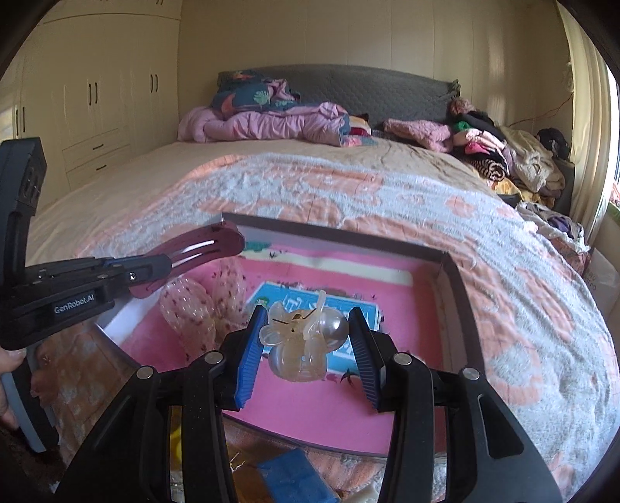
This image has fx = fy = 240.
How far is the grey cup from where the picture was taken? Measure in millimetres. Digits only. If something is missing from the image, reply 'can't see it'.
can't see it

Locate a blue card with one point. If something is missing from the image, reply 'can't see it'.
column 294, row 300

